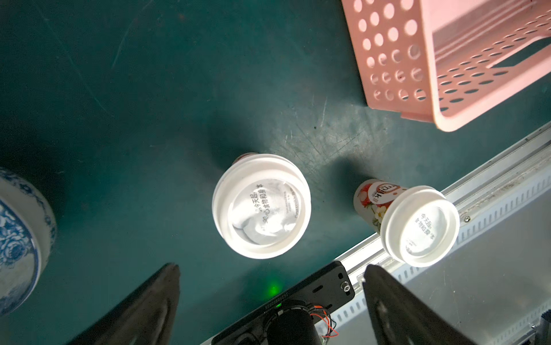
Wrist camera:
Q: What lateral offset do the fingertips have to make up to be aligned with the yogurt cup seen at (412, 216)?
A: right by 11.6 cm
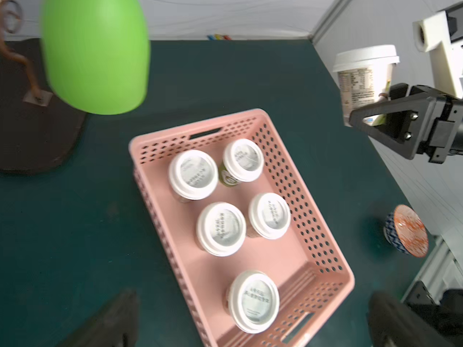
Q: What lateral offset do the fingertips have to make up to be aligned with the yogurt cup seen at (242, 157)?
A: left by 2.0 cm
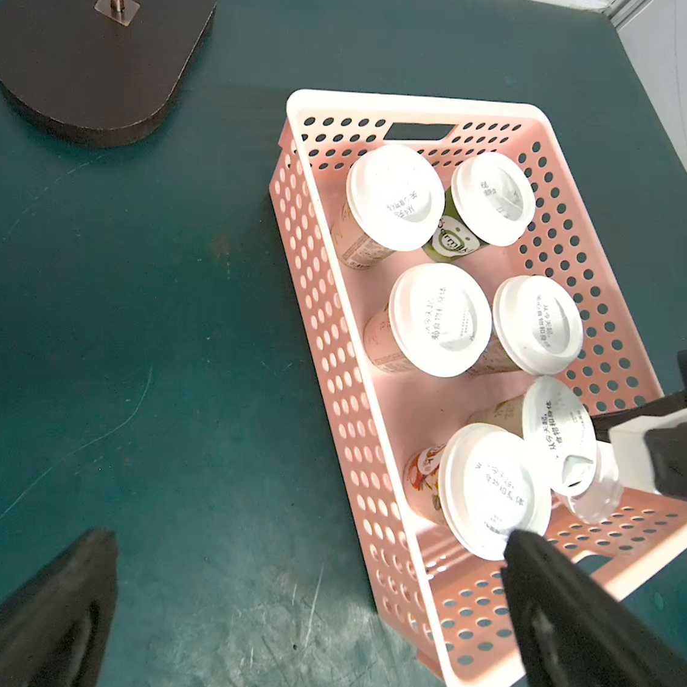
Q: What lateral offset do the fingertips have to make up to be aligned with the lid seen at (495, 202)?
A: right by 14.2 cm
